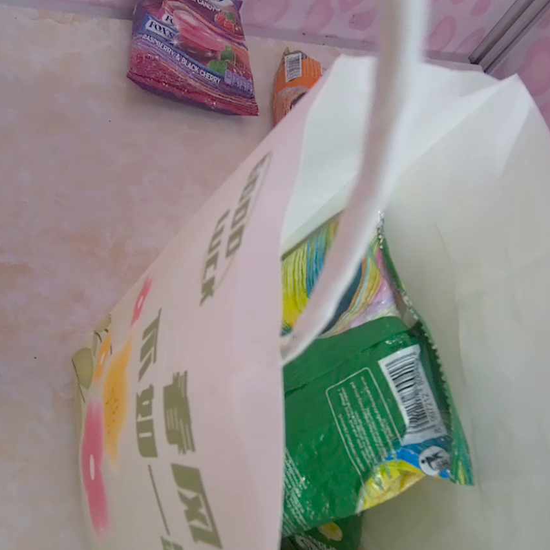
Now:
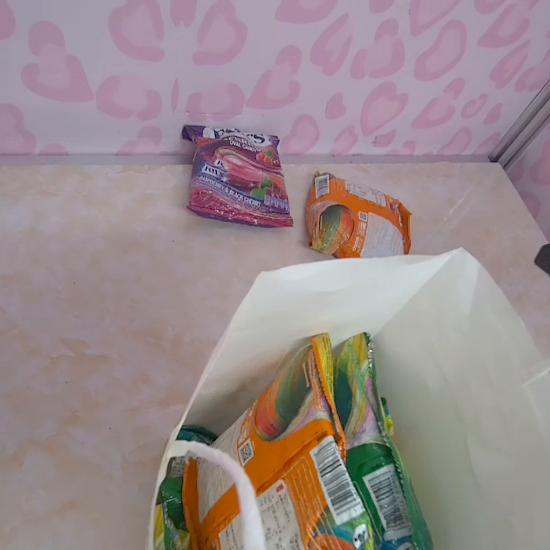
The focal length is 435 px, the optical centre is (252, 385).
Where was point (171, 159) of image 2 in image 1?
[105, 11]
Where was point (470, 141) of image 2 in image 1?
[453, 34]
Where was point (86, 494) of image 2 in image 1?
[7, 438]
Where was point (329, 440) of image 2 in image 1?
moved
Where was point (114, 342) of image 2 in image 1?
[36, 248]
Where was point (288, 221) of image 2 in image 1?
[253, 108]
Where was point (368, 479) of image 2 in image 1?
moved
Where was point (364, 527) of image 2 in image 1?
moved
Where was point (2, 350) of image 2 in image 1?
out of view
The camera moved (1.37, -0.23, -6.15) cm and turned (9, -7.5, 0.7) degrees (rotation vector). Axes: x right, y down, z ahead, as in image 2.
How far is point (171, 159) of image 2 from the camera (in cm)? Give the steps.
Match in image 1: (105, 11)
Lens distortion: small, but non-square pixels can throw off triangulation
Depth ~ 56.3 cm
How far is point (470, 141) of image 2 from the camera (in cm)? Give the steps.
Match in image 1: (453, 34)
Lens distortion: small, but non-square pixels can throw off triangulation
Depth ~ 73.9 cm
